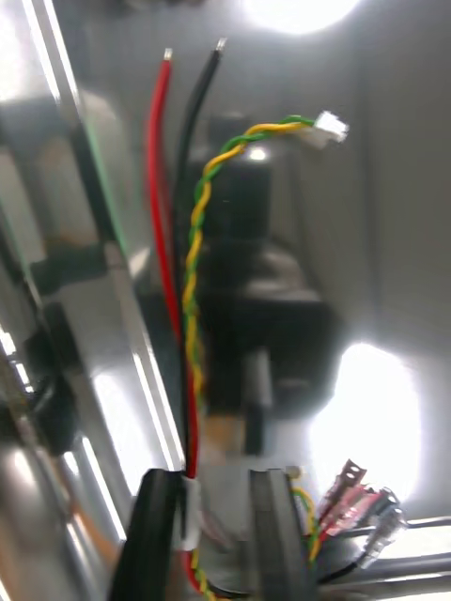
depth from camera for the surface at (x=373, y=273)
9.6 cm
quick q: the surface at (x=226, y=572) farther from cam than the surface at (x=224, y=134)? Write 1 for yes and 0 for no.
1
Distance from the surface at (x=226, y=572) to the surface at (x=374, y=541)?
5.2 cm
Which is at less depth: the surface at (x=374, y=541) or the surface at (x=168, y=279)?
the surface at (x=168, y=279)
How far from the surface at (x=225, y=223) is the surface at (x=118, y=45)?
4.7 cm
